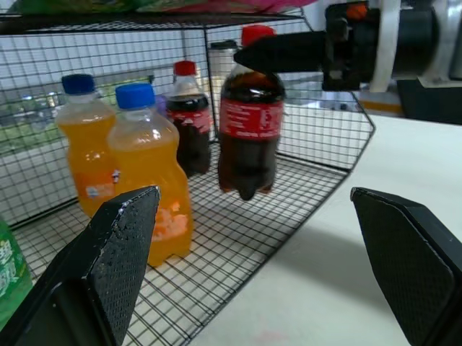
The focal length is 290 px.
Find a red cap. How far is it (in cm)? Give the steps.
Position in the image: (253, 32)
Endpoints: (241, 38), (269, 27)
Size in pixels = sqrt((269 - 241)^2 + (38 - 27)^2) = 30 px
True size ≈ 2.4 cm
Distance from the camera = focal length * true size / size in pixels = 290 * 2.4 / 30 = 23.2 cm
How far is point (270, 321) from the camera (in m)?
0.209
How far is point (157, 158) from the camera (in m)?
0.229
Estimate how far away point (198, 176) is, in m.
0.414
